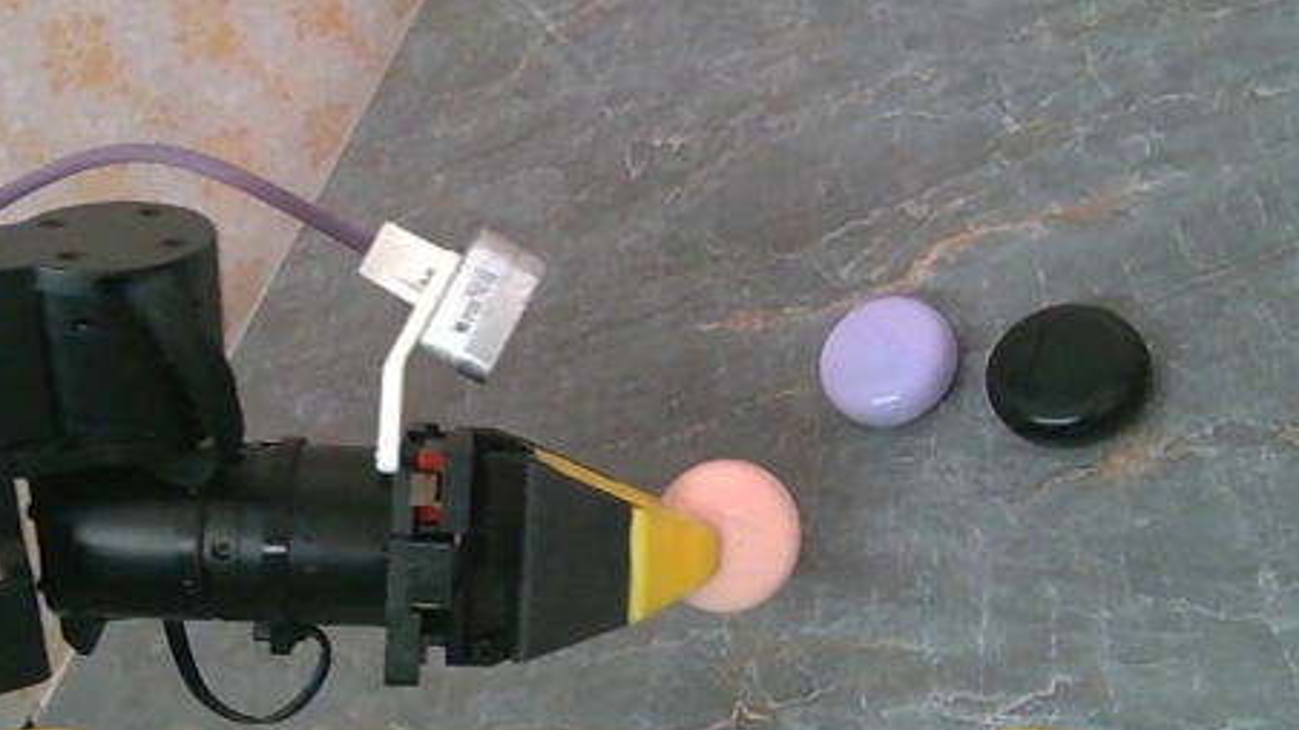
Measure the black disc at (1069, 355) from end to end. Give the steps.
Real size ~ 4.6 cm
Edges: (1069, 306), (1069, 444)
Apparent size = 444 - 306 = 138 px
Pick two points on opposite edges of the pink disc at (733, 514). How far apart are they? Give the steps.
Real size ~ 4.7 cm
Edges: (721, 462), (754, 605)
Apparent size = sqrt((754 - 721)**2 + (605 - 462)**2) = 147 px
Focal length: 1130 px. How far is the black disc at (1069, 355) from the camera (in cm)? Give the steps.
Distance from the camera = focal length * real size / apparent size = 1130 * 4.6 / 138 = 37.7 cm
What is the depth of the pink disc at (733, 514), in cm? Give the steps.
Distance from the camera = focal length * real size / apparent size = 1130 * 4.7 / 147 = 36.1 cm
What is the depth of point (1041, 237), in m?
0.407
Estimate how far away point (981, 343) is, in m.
0.401
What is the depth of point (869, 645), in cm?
37.4
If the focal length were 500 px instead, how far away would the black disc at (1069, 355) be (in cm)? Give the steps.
Distance from the camera = focal length * real size / apparent size = 500 * 4.6 / 138 = 16.7 cm
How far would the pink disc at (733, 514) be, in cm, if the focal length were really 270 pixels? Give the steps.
Distance from the camera = focal length * real size / apparent size = 270 * 4.7 / 147 = 8.6 cm
